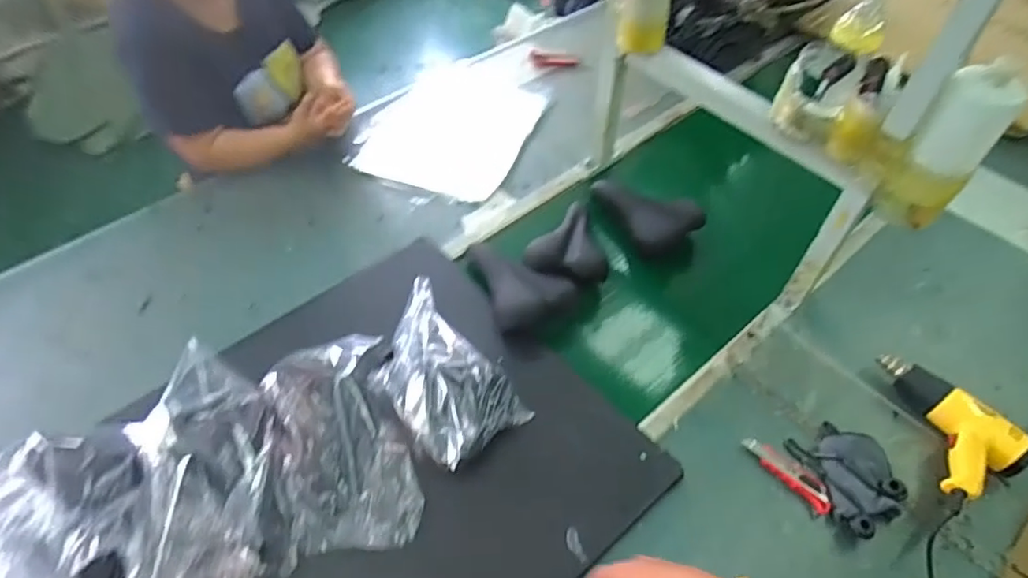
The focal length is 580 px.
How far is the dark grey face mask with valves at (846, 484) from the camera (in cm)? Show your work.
Edges: (821, 423), (890, 521)
True size parallel to the image plane ≈ 19.3 cm
Size in pixels = √((890 − 821)² + (521 − 423)²) = 120 px
Depth = focal length × true size / size in pixels = 580 × 19.3 / 120 = 93.3 cm
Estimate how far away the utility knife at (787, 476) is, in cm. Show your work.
Edges: (747, 438), (830, 512)
True size parallel to the image plane ≈ 18.1 cm
Size in pixels = √((830 − 747)² + (512 − 438)²) = 111 px
Depth = focal length × true size / size in pixels = 580 × 18.1 / 111 = 94.6 cm
